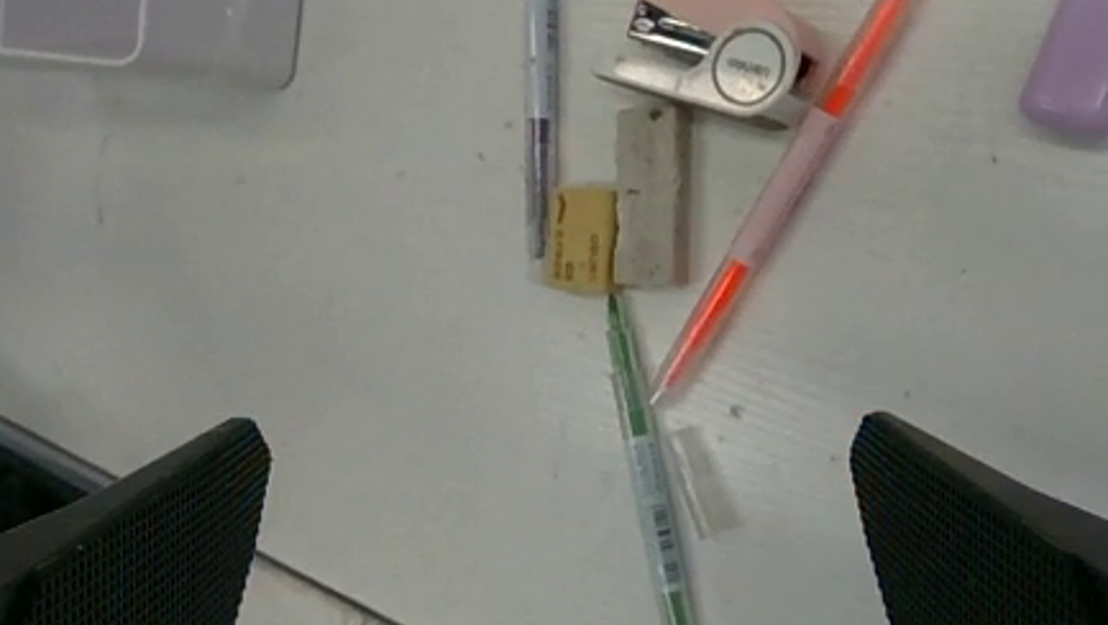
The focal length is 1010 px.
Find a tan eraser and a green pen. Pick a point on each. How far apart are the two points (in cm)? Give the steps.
Tan eraser: pixel (582, 236), depth ≈ 31.4 cm
Green pen: pixel (656, 518), depth ≈ 30.8 cm
Gap across the image ≈ 8.9 cm
Depth gap = 31.4 − 30.8 = 0.6 cm
Total distance = √(gap across the image² + depth gap²) = √(8.9² + 0.6²) = 8.9 cm
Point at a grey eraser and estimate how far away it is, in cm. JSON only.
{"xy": [651, 160], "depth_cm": 30.1}
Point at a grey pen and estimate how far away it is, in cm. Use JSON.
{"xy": [541, 6], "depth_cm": 32.6}
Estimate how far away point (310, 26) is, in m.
0.389
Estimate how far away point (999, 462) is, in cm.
26.2
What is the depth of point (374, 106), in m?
0.373
